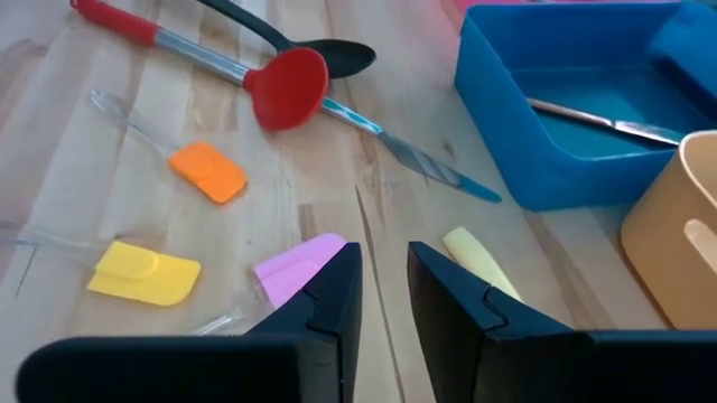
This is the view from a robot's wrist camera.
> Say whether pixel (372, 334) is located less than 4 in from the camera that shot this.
no
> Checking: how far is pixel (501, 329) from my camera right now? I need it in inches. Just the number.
2.4
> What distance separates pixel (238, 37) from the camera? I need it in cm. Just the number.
38.0
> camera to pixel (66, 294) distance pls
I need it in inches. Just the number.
8.3
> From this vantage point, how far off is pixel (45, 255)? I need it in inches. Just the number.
8.8
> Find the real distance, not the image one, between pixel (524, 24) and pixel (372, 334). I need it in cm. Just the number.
30.8
